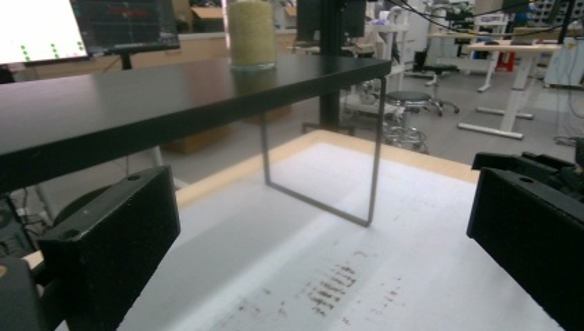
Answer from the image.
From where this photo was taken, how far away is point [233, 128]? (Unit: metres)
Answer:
approx. 2.764 m
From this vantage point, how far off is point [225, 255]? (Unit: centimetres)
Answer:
approx. 36.9 cm
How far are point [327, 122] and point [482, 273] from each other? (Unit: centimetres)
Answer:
approx. 124.5 cm
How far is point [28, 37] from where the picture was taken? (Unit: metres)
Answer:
approx. 1.175 m
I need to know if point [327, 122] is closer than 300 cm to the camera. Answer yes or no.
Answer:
yes
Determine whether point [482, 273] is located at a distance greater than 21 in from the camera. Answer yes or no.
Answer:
no
